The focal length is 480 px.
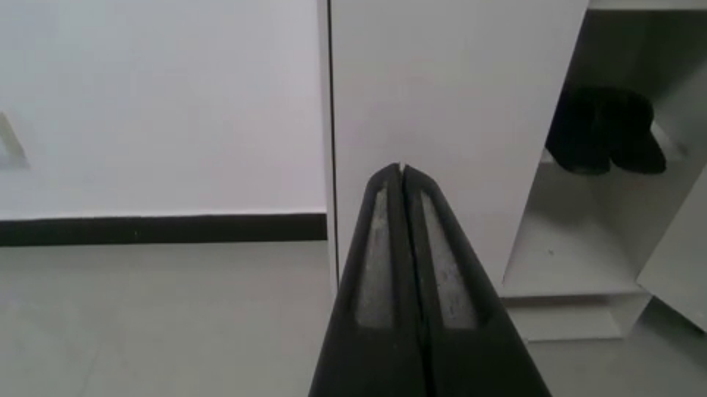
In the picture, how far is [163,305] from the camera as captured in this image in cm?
93.7

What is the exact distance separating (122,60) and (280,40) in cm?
26.4

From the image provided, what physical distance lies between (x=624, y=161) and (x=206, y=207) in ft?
2.513

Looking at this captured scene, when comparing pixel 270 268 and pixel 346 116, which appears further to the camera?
pixel 270 268

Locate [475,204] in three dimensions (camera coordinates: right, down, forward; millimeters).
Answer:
(163, 8, 637)

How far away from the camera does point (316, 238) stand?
1.048 metres

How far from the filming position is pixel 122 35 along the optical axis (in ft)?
2.517

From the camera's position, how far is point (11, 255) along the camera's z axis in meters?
1.033

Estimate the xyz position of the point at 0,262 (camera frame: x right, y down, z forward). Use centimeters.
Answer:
(-74.4, 13.7, 101.6)

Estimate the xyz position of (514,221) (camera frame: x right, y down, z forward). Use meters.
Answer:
(0.222, 0.033, 0.659)

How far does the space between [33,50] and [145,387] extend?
586mm

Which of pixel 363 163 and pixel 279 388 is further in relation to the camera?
pixel 279 388

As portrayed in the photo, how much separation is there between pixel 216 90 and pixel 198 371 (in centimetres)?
49.1

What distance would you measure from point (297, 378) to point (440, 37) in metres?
0.615

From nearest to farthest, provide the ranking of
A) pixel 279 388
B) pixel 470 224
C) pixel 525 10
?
pixel 525 10, pixel 470 224, pixel 279 388

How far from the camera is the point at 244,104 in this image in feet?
2.801

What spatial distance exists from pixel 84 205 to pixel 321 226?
48.8 cm

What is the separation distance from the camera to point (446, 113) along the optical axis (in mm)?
541

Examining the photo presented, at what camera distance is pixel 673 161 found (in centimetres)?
69.2

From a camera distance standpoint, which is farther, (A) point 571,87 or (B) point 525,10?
(A) point 571,87

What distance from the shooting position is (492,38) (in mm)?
487

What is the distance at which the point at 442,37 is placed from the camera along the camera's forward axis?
1.584 feet

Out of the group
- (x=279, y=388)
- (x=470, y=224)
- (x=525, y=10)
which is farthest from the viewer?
(x=279, y=388)
